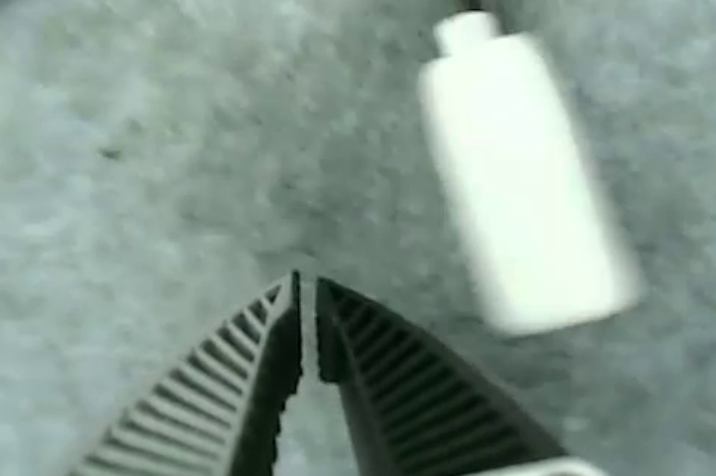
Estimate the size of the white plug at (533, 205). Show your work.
Actual span: about 5.9 cm
Edges: (472, 12), (571, 325)
Span in the image = sqrt((571 - 472)^2 + (325 - 12)^2) = 328 px
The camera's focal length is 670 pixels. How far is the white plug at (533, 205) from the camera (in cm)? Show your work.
Depth = focal length * actual span / span in the image = 670 * 5.9 / 328 = 12.1 cm
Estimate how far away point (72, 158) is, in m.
0.14
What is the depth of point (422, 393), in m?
0.10
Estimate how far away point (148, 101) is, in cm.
13.9
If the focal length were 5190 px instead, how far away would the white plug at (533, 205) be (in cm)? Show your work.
Depth = focal length * actual span / span in the image = 5190 * 5.9 / 328 = 93.4 cm
